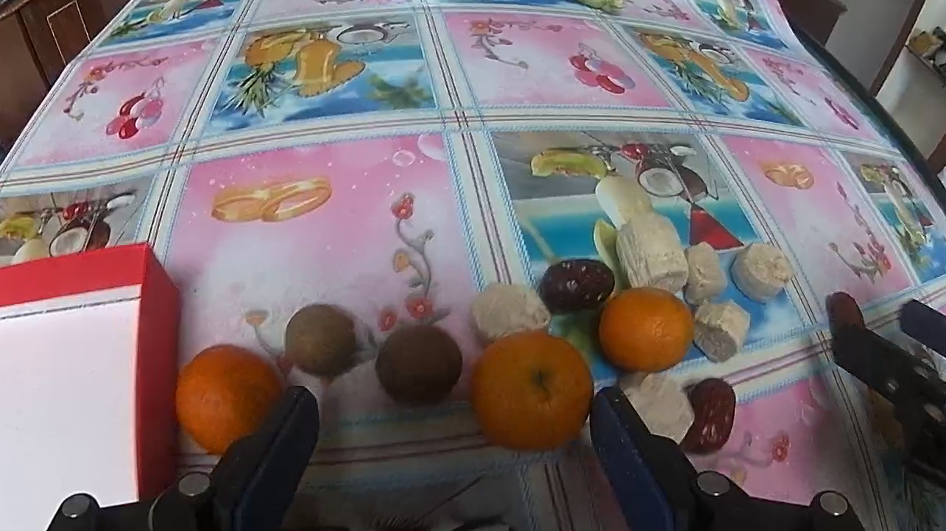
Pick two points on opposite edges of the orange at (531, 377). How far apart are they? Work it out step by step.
True span ≈ 3.2 cm
Opposite edges: (531, 331), (531, 450)
Apparent span = 450 − 331 = 119 px
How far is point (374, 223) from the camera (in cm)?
17.3
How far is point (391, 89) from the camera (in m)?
0.226
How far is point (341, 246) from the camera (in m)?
0.166
